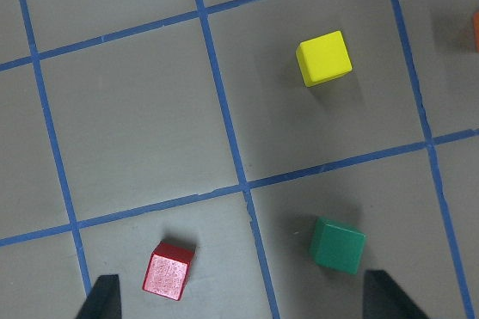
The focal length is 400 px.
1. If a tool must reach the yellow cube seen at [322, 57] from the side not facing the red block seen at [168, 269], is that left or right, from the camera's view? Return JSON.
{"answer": "right"}
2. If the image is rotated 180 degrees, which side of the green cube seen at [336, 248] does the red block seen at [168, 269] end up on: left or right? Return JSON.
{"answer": "right"}
